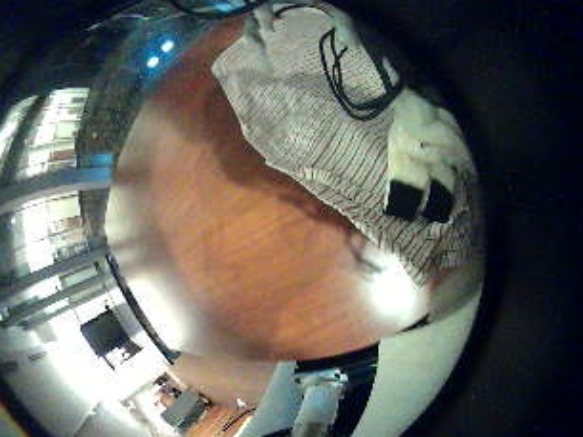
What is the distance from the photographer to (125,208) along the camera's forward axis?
200mm

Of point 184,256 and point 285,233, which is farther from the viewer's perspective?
point 184,256

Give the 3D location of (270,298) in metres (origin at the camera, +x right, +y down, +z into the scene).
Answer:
(-0.021, 0.105, 0.171)

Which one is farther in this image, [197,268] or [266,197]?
[197,268]

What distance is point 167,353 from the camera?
361mm

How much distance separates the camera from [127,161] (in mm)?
181

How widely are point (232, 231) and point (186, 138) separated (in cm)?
15.8

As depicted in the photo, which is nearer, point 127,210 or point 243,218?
point 243,218

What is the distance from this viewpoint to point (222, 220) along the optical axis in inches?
6.57

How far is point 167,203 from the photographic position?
0.176m

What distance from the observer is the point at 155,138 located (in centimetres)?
16.4

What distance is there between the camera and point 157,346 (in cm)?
33.9

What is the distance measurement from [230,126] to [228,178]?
0.066 meters

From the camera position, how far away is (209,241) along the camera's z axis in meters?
0.174

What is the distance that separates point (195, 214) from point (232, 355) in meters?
0.307

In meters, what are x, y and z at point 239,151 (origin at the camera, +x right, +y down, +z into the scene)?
(-0.054, -0.080, 0.154)

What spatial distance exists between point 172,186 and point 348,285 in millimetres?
279

